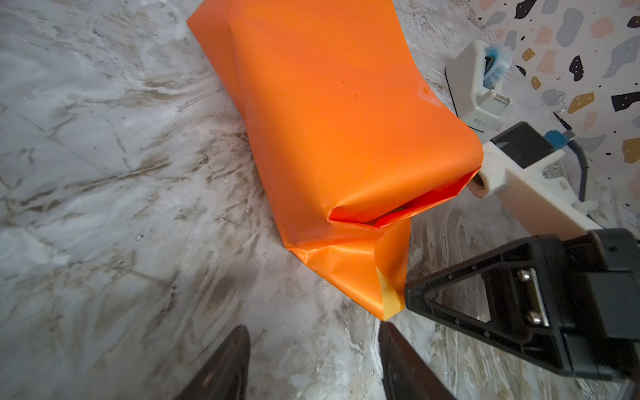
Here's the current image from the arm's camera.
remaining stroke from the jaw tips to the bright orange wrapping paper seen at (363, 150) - 2.2 in
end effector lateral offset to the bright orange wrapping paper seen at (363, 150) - right by 1.0 in
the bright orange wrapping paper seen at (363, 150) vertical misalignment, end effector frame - up by 2.4 in
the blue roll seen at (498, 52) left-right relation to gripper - right
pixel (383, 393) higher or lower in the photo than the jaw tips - lower
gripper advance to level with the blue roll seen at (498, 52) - 11.5 in
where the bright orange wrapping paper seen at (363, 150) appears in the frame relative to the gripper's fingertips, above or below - above
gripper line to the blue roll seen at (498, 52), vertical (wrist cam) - up by 5.0 in
